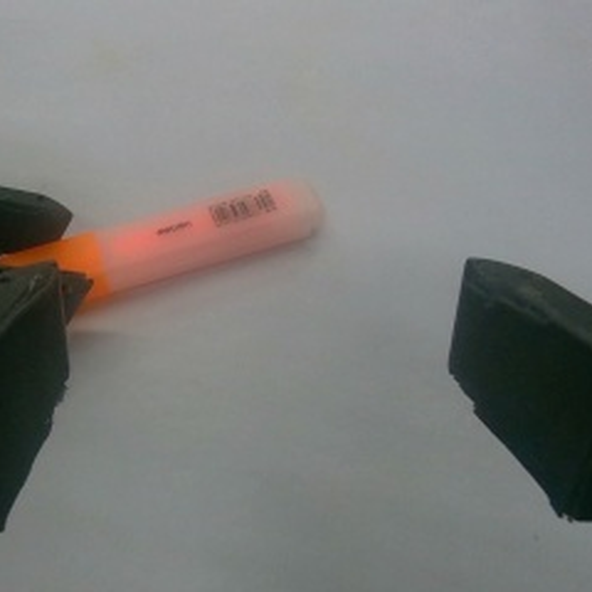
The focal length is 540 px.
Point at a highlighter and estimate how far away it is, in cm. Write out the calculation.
Position in the image: (238, 223)
Opposite edges: (152, 218), (169, 275)
Apparent span = √((169 − 152)² + (275 − 218)²) = 59 px
Real span ≈ 2.2 cm
Depth = focal length × real span / apparent span = 540 × 2.2 / 59 = 20.1 cm
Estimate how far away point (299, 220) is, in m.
0.193
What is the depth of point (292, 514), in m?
0.147
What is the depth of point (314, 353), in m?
0.175
